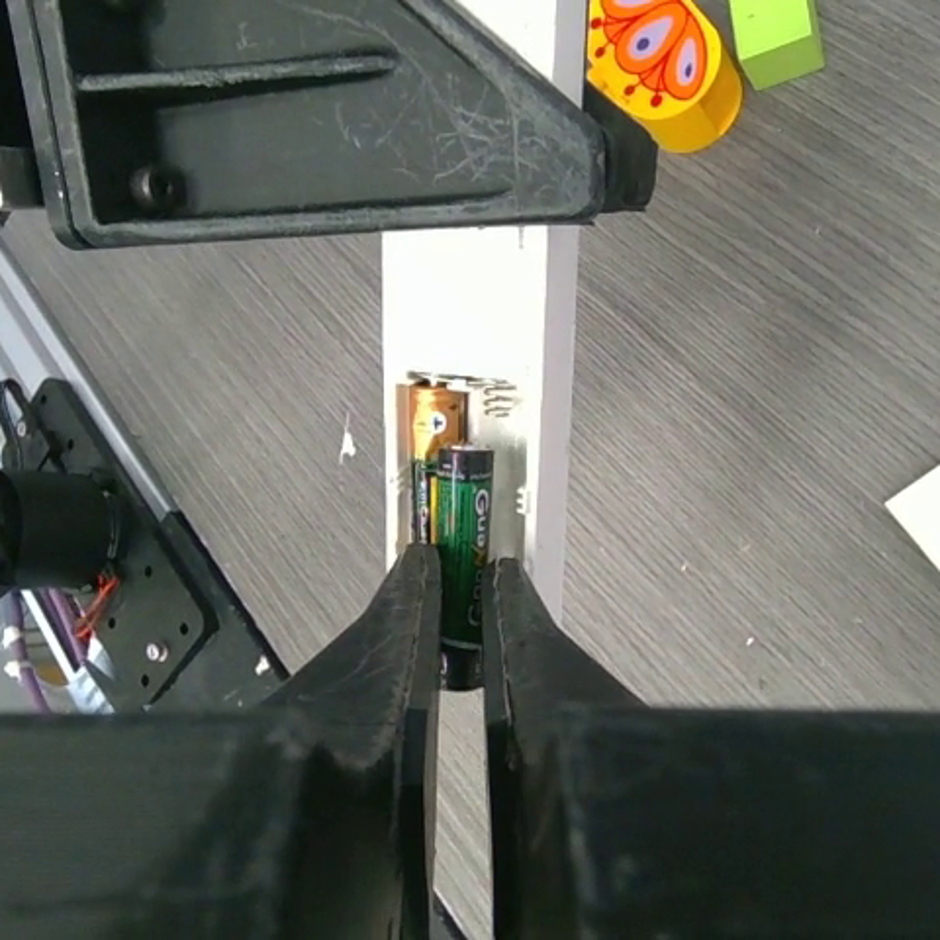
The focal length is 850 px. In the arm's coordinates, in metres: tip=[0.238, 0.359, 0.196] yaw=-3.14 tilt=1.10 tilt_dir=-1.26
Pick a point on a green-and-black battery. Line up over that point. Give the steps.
Green-and-black battery: pixel (465, 531)
Going straight down, the gripper lands at: (726, 579)
Error right in the image ≈ 0.005 m, ignoring height (the point only appears left of the landing spot because of the viewpoint)
Error up in the image ≈ 0.006 m
Image right, in the arm's axes = (cos(yaw), sin(yaw)) = (cos(-3.14), sin(-3.14)) = (-1.000, -0.002)
Image up, in the arm's axes = (-sin(yaw), cos(yaw)) = (0.002, -1.000)
Move = error right · image right + error up · image up = 0.005 · (-1.000, -0.002) + 0.006 · (0.002, -1.000) = (-0.005, -0.006) m
Goal = tip + move = (0.238, 0.359) + (-0.005, -0.006) = (0.233, 0.353) m
Length of the move = √((-0.005)² + (-0.006)²) = 0.008 m
Lined up before the move (within 0.02 m)? 0.008 < 0.02, so yes
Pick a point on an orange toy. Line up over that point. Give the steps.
Orange toy: pixel (655, 75)
Going straight down, the gripper lands at: (726, 579)
Error right in the image ≈ -0.009 m
Error up in the image ≈ 0.176 m
Image right, in the arm's axes = (cos(yaw), sin(yaw)) = (cos(-3.14), sin(-3.14)) = (-1.000, -0.002)
Image up, in the arm's axes = (-sin(yaw), cos(yaw)) = (0.002, -1.000)
Move = error right · image right + error up · image up = -0.009 · (-1.000, -0.002) + 0.176 · (0.002, -1.000) = (0.009, -0.176) m
Goal = tip + move = (0.238, 0.359) + (0.009, -0.176) = (0.247, 0.183) m
Length of the move = √(0.009² + (-0.176)²) = 0.176 m
Lined up before the move (within 0.02 m)? 0.176 ≥ 0.02, so no
